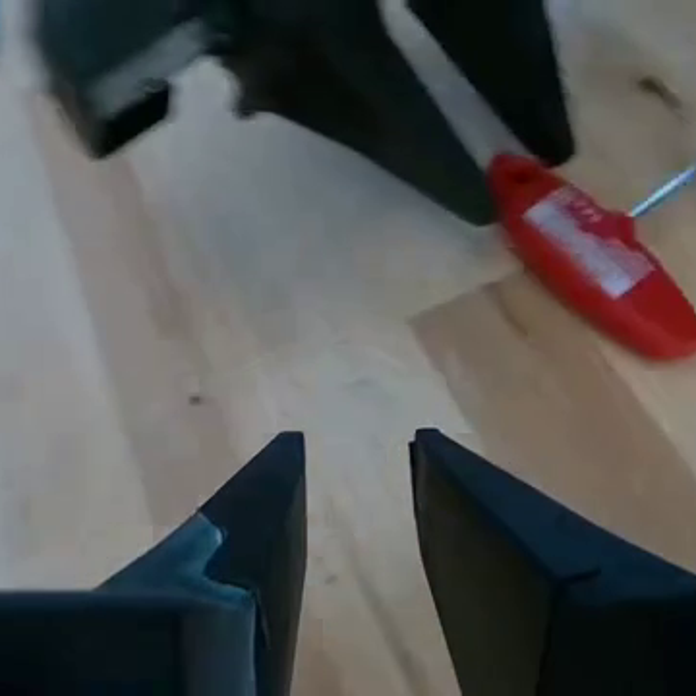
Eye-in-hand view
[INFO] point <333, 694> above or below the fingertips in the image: Below
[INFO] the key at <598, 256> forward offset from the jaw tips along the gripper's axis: 2.8 inches
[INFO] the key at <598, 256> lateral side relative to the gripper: Right
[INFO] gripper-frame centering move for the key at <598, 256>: 2.7 inches to the right; 0.8 inches up
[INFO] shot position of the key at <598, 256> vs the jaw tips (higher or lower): Higher
